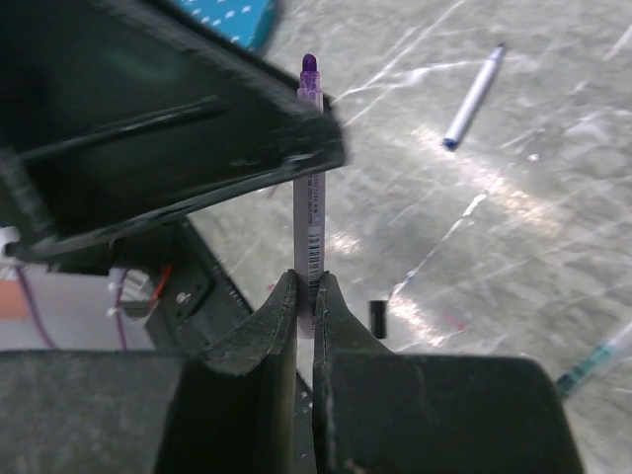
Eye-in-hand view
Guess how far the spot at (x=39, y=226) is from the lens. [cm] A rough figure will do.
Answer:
9 centimeters
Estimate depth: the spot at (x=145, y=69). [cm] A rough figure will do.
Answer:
10 centimeters
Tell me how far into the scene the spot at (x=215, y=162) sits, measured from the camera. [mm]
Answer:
106 millimeters
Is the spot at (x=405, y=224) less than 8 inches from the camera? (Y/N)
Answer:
N
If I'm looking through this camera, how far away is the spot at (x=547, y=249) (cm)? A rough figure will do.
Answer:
26 centimeters
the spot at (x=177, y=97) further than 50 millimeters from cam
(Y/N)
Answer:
Y
